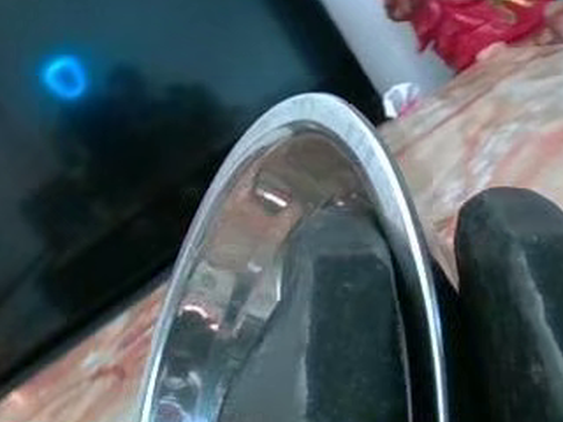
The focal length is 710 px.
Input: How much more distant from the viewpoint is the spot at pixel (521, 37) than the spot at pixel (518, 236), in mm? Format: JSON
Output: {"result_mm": 1225}
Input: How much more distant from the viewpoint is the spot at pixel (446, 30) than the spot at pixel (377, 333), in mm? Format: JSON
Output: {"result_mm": 1272}
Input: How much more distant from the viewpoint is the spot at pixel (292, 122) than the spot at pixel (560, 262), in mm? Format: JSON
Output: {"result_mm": 78}
